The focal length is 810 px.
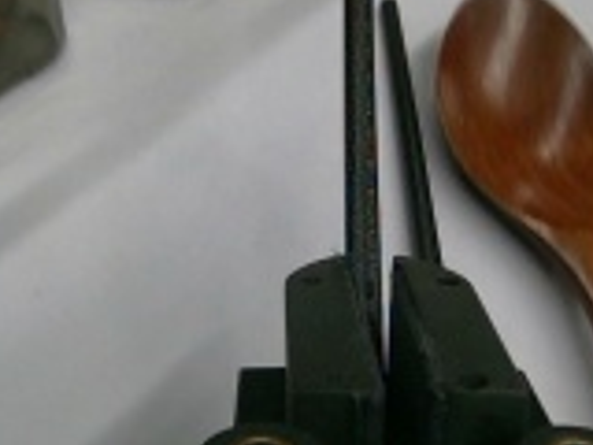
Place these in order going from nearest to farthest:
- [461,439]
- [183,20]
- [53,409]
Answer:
1. [461,439]
2. [53,409]
3. [183,20]

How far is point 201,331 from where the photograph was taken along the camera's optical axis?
148 mm

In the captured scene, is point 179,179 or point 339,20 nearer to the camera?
point 179,179

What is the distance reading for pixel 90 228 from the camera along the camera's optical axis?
0.522 feet

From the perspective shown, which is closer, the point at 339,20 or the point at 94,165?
the point at 94,165

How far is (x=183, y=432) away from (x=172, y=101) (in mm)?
79

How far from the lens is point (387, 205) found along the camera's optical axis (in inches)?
6.74

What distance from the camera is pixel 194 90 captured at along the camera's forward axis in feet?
0.608

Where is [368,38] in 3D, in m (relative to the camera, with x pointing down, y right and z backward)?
(-0.027, 0.011, -0.122)

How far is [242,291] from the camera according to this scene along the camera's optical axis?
154 mm

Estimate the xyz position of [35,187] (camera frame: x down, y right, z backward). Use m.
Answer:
(-0.007, -0.053, -0.164)

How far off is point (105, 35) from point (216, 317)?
82 mm

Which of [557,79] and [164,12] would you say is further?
[164,12]

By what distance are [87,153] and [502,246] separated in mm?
89

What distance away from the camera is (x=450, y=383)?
7.6 centimetres

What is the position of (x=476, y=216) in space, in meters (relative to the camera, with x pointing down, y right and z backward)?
(-0.001, 0.038, -0.172)

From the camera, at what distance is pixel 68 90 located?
0.181 m

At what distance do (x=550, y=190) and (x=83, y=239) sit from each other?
0.094 metres

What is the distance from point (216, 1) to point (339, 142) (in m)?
0.053

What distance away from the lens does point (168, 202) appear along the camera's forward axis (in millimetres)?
165

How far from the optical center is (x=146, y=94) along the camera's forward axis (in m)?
0.183

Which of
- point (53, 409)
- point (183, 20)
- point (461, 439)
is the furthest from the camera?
point (183, 20)

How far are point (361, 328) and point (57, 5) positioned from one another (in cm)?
12.1
